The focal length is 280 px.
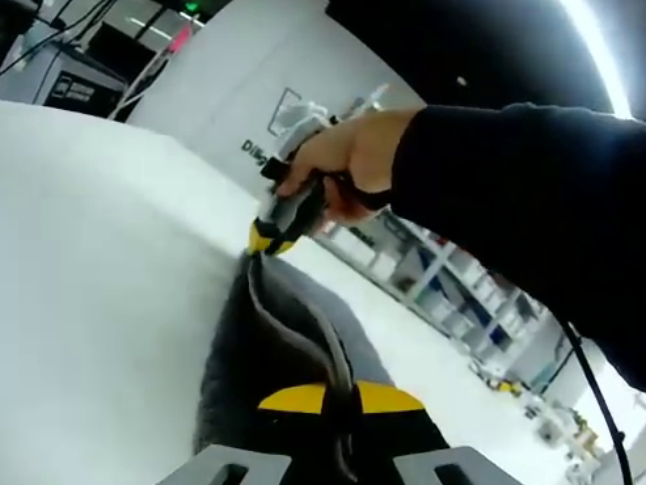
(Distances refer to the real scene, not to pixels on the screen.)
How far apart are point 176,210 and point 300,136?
0.633 feet

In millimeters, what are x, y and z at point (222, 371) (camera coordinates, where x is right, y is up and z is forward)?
(-63, -78, 149)

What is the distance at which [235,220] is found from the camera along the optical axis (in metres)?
0.511

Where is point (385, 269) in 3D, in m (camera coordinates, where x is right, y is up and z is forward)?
(0.643, -0.272, 2.792)

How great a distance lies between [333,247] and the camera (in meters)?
2.480

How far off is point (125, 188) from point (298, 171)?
21.0cm

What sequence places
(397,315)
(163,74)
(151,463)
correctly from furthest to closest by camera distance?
(163,74), (397,315), (151,463)

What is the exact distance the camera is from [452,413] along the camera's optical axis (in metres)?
0.343

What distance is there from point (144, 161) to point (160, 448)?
46.2 cm

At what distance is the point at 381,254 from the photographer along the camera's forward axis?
274.5 centimetres

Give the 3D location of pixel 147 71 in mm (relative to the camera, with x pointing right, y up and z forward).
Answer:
(-1675, 1640, 1867)

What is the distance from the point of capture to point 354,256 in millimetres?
2651

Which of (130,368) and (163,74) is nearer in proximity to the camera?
(130,368)

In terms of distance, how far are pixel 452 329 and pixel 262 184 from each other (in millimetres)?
2858

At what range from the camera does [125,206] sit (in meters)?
0.231

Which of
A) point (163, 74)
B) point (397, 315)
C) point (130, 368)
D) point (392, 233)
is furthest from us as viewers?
point (392, 233)

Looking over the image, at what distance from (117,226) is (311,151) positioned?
189 mm

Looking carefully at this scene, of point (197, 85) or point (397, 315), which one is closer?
point (397, 315)

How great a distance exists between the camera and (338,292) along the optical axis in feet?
1.916

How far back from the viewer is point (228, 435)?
4.13 inches

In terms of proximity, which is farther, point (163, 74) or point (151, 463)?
point (163, 74)

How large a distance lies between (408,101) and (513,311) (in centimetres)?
315.0

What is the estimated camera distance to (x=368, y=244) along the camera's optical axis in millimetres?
3010
